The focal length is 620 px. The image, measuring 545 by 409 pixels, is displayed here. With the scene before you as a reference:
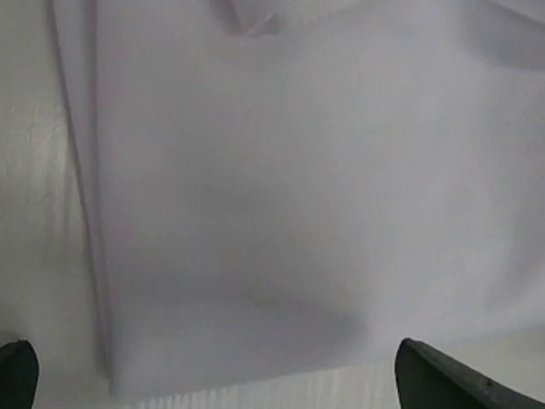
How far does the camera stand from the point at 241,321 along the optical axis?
0.165m

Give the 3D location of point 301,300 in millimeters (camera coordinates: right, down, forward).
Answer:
(8, 27, 172)

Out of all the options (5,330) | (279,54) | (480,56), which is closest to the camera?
(5,330)

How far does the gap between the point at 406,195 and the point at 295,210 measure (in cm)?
3.4

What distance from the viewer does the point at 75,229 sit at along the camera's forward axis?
0.471 feet

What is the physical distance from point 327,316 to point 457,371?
6.0 centimetres

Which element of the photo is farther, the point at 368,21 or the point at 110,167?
the point at 368,21

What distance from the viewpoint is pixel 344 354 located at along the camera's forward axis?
0.180 metres

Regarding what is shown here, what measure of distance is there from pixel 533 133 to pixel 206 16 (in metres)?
0.101

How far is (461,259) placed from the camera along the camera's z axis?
18.9 centimetres

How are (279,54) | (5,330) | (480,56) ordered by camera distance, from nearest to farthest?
(5,330) → (279,54) → (480,56)

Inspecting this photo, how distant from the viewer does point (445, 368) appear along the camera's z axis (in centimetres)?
12.2

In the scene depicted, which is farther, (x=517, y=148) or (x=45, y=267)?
(x=517, y=148)

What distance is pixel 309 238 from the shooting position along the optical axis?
171 mm

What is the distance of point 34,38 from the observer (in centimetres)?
13.6

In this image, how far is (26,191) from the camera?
0.453ft

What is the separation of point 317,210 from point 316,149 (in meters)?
0.016

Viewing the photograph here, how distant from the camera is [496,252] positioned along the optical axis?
19.2cm

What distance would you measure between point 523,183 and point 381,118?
0.050 metres

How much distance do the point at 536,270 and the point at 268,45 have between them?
4.29 inches

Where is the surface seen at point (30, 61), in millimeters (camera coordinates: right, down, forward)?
(-53, -31, 136)

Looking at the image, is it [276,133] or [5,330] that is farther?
[276,133]

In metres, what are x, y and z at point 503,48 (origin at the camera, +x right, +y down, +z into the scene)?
(0.063, -0.042, 0.182)
